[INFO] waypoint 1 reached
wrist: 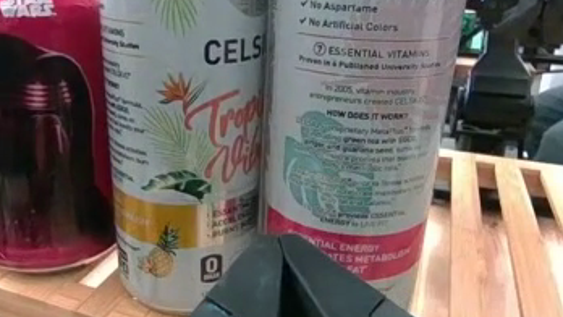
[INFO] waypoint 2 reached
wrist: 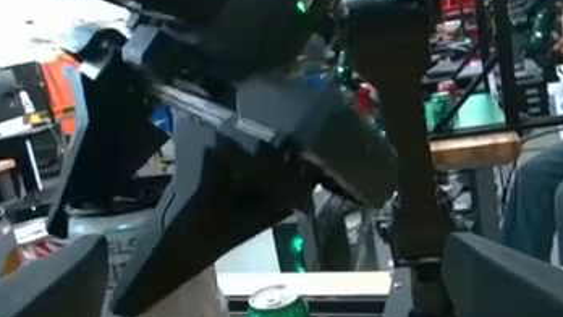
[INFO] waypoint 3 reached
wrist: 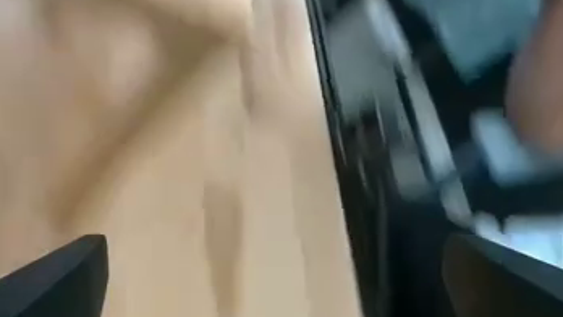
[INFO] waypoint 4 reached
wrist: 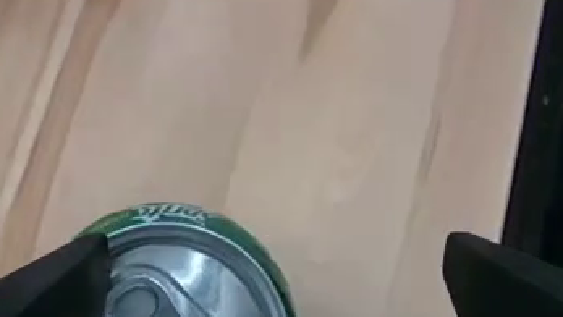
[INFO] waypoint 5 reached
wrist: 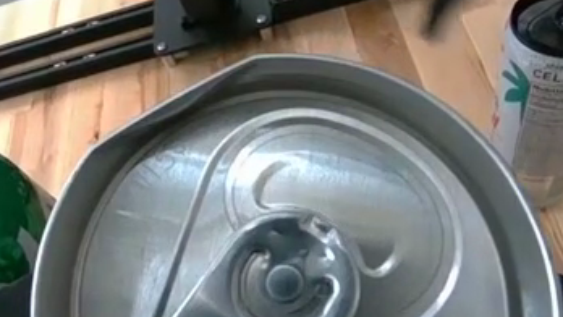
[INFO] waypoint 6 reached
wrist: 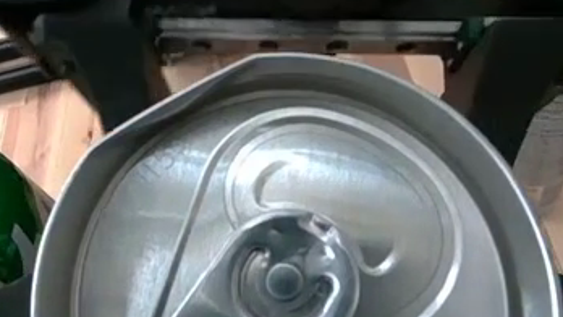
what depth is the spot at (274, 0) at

It's about 145 millimetres away.

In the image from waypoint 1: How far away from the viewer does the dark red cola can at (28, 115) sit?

About 182 millimetres from the camera.

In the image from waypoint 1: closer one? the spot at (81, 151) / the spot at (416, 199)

The spot at (416, 199) is in front.

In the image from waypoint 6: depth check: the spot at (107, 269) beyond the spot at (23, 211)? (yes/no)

no

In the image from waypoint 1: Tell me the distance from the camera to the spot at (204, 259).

Approximately 184 millimetres.

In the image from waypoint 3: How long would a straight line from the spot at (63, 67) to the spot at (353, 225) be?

My estimate is 260 millimetres.

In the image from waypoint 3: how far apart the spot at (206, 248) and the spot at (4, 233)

Looks like 125 millimetres.

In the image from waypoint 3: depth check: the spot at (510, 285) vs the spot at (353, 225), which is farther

My answer is the spot at (353, 225).

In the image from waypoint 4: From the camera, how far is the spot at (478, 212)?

It's 280 millimetres away.

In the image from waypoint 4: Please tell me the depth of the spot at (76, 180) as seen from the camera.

225 millimetres, roughly.

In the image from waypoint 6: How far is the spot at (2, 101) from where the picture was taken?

Estimated at 569 millimetres.

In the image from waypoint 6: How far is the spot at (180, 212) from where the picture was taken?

Its depth is about 72 millimetres.

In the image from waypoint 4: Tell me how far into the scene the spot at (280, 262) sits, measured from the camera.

The spot at (280, 262) sits about 245 millimetres away.

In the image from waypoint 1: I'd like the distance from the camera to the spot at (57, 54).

It's about 179 millimetres away.

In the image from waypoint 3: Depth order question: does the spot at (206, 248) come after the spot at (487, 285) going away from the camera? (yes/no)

yes

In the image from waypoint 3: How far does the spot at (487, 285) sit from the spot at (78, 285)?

Estimated: 71 millimetres.

